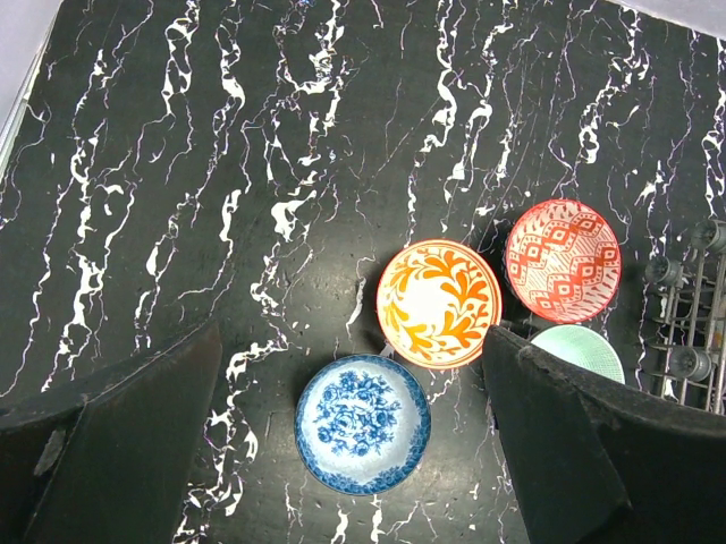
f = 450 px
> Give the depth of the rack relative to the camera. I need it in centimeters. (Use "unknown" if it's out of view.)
about 48.0 cm
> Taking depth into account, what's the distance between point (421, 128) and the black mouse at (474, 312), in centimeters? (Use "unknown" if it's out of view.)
unknown
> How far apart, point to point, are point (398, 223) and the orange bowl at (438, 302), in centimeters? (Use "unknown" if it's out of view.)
about 8.8 cm
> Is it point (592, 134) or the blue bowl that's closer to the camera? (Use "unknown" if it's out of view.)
the blue bowl
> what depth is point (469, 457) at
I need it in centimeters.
about 44.2 cm
